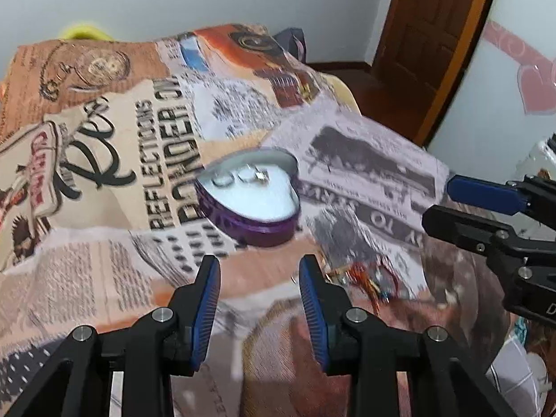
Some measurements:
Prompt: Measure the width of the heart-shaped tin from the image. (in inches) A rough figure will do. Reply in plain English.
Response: The heart-shaped tin is approximately 4in in width.

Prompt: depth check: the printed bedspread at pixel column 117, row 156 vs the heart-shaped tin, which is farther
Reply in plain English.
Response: Between the printed bedspread and the heart-shaped tin, the object deeper in the scene is the printed bedspread.

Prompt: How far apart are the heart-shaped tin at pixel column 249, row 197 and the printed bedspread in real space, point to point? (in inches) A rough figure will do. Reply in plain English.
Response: Taking depth into account, the heart-shaped tin and the printed bedspread are 7in apart.

